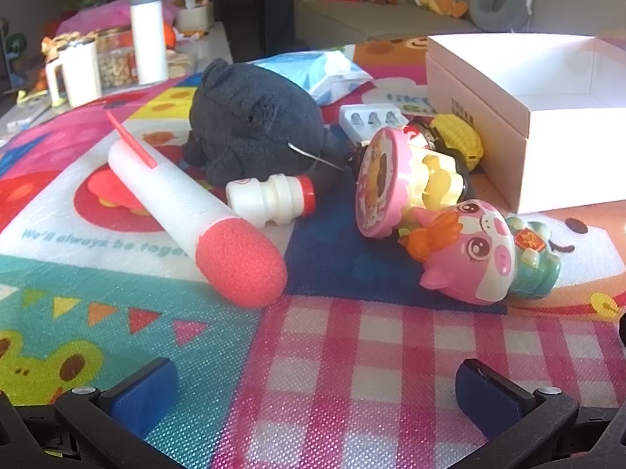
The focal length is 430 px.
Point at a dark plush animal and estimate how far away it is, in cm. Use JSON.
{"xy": [258, 122], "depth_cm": 24.0}
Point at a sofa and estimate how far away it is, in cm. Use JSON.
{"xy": [402, 17], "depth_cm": 149.3}
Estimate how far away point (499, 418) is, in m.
0.10
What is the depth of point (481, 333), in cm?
17.3
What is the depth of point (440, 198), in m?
0.20
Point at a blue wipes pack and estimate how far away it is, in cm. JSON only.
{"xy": [320, 74], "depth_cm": 35.2}
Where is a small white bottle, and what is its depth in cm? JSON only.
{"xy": [272, 199], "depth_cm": 21.7}
